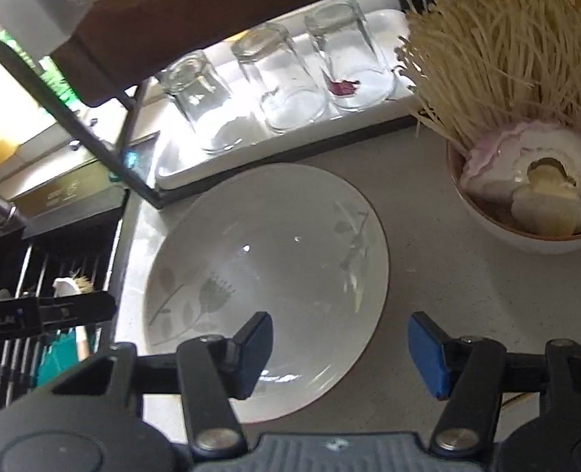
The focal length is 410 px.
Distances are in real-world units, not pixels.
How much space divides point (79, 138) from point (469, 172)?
298mm

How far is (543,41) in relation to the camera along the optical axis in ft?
0.557

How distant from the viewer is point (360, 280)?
0.258m

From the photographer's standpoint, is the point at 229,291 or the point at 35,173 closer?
the point at 229,291

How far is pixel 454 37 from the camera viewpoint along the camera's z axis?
18.7 centimetres

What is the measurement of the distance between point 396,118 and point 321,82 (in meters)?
0.080

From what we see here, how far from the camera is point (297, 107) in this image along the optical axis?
1.147 feet

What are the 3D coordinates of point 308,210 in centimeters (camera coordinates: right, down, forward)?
(1.3, -1.9, 29.5)

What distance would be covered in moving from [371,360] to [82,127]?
0.287 meters

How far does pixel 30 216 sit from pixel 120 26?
36.2 cm

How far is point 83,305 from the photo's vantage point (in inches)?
8.25

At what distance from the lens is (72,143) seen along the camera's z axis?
0.533 m

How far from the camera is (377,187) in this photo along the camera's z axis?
298 millimetres

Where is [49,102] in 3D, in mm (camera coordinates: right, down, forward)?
(-198, -103, 273)

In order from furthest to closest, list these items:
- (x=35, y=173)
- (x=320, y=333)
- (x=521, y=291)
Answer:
(x=35, y=173)
(x=320, y=333)
(x=521, y=291)

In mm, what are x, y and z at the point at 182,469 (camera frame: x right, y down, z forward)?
(-17, 35, 52)

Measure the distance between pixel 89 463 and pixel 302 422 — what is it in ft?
0.694

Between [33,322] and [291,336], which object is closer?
[33,322]

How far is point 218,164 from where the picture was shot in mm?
360

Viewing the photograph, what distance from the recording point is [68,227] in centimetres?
46.5

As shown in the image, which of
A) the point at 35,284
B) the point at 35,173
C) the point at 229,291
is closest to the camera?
the point at 229,291

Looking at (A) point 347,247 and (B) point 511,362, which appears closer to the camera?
(B) point 511,362

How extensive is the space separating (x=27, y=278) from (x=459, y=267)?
1.784 feet
